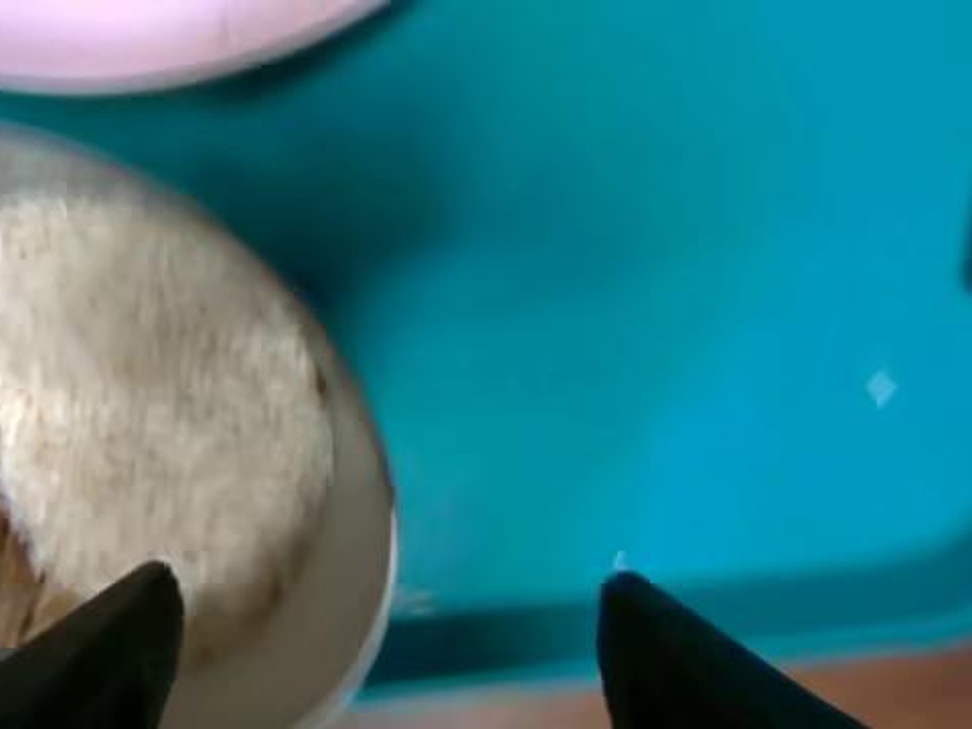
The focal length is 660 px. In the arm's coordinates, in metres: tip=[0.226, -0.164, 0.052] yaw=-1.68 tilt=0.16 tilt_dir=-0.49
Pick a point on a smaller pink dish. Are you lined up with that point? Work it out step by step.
Smaller pink dish: at (41, 47)
Where the gripper would land: (376, 457)
Error right in the image ~ -0.054 m
Error up in the image ~ 0.079 m
Image right, in the arm's axes = (cos(yaw), sin(yaw)) = (cos(-1.68), sin(-1.68)) = (-0.109, -0.994)
Image up, in the arm's axes = (-sin(yaw), cos(yaw)) = (0.994, -0.109)
Move = error right * image right + error up * image up = -0.054 * (-0.109, -0.994) + 0.079 * (0.994, -0.109) = (0.084, 0.045) m
Target = tip + move = (0.226, -0.164) + (0.084, 0.045) = (0.310, -0.119) m
Length of the move = sqrt(0.084**2 + 0.045**2) = 0.095 m
Lined up (within 0.02 m)? 0.095 >= 0.02, so no
